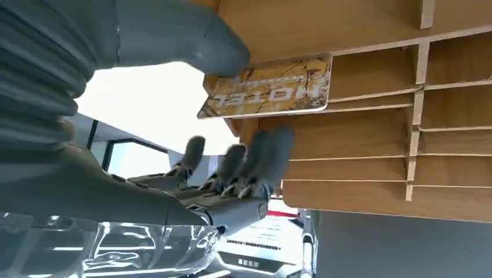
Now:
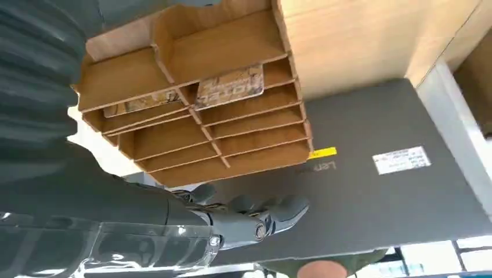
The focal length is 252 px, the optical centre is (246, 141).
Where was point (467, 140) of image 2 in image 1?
out of view
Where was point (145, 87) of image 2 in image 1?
[348, 34]
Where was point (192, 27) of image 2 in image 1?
out of view
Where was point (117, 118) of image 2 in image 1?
hidden
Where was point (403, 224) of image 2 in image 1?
out of view
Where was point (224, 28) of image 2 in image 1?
out of view
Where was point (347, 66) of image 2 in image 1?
out of view
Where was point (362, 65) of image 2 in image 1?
out of view
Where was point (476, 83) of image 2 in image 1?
out of view
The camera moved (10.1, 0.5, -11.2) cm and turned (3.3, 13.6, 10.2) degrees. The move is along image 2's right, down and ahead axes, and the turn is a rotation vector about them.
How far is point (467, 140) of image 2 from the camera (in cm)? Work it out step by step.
Match in image 1: out of view, so can't triangulate
Depth ~ 37.3 cm
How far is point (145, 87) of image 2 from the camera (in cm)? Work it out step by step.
Match in image 1: (348, 34)
Lens distortion: small
Without the rotation = (348, 34) rotated by (-3.3, -13.6, -10.2) degrees = (265, 46)
Shift in x = 265 - 145 = 120 px
Pixels from centre = 265 - 246 = 19 px
Depth = (focal length * move right - pixels from centre * move ahead) / shift = (252 * 10.1 - 19 * (-11.2)) / 120 = (2545.2 - (-212.8)) / 120 = 2758 / 120 = 23.0 cm
